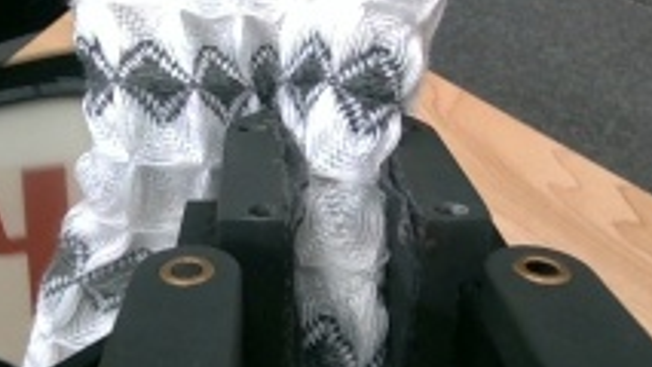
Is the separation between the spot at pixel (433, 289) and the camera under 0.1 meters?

Yes

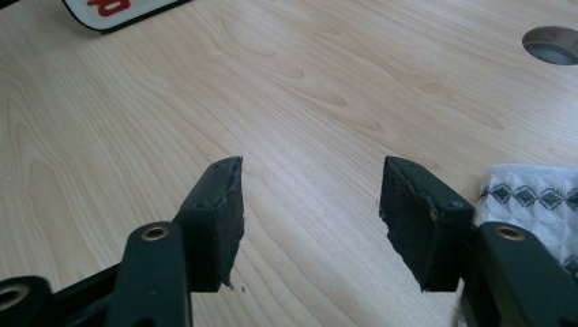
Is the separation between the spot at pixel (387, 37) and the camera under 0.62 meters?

Yes

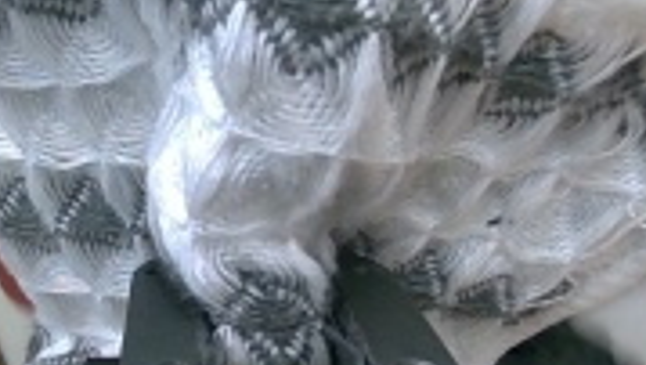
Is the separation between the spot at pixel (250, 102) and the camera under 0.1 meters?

Yes

